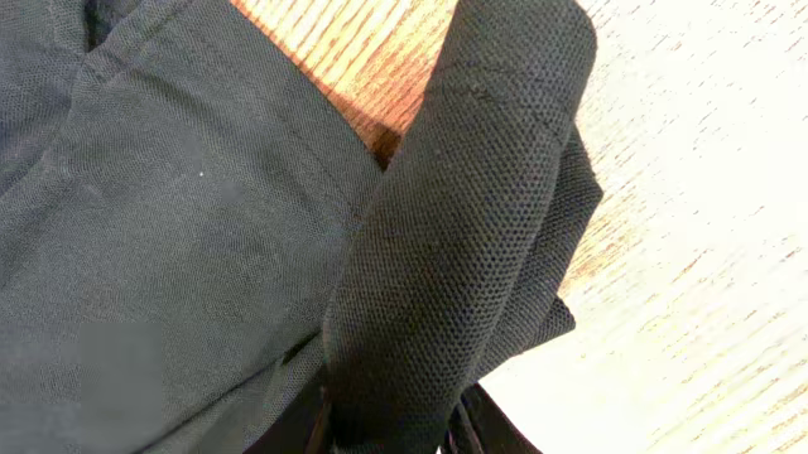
> Quick one: fingertip distance to the cloth at [225, 262] in inches? A rough figure will do.
It's 3 in.
